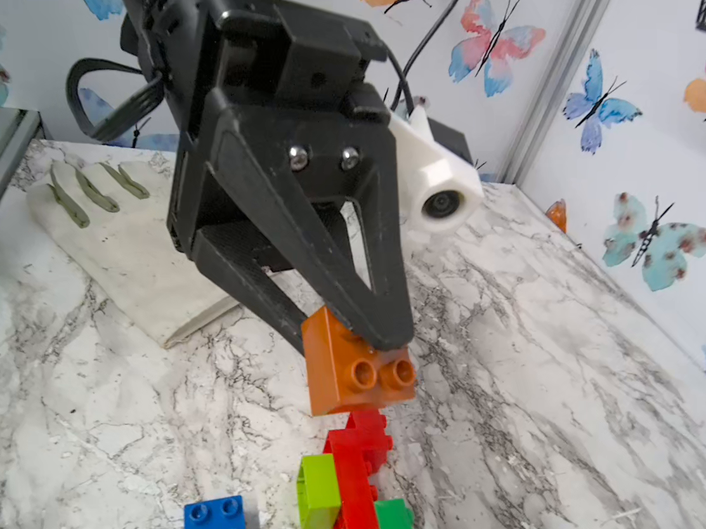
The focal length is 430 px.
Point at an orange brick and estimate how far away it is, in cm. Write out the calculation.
Position in the image: (359, 377)
Opposite edges: (306, 362), (407, 351)
Size in the image = sqrt((407 - 306)^2 + (362 - 351)^2) = 102 px
Physical size: about 3.2 cm
Distance = focal length * physical size / size in the image = 430 * 3.2 / 102 = 13.5 cm
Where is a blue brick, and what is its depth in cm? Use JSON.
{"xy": [215, 522], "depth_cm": 23.3}
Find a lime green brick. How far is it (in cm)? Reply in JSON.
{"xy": [316, 475], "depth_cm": 25.2}
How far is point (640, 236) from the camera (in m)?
0.571
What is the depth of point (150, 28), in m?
0.156
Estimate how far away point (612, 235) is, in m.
0.606
